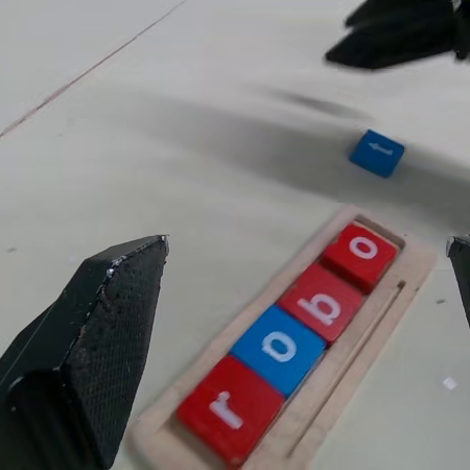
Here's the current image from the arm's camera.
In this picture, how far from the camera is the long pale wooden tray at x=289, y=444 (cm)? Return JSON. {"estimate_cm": 15.5}
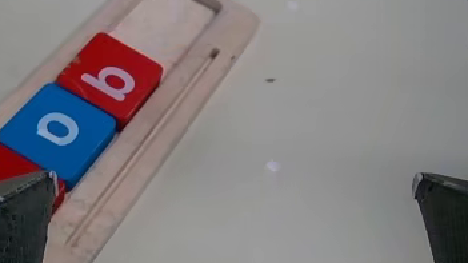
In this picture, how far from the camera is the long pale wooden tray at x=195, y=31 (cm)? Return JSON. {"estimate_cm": 22.7}
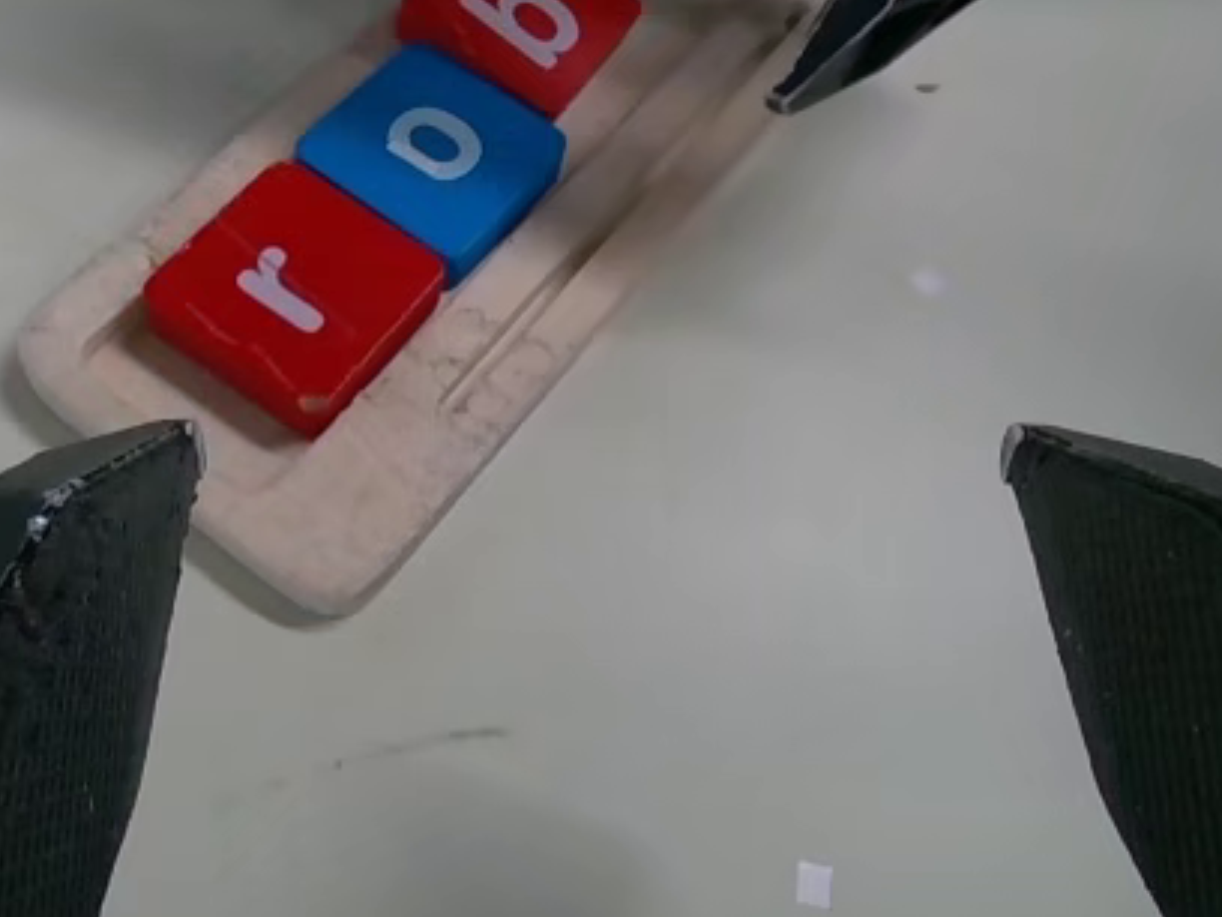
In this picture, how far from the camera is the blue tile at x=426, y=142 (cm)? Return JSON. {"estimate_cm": 17.5}
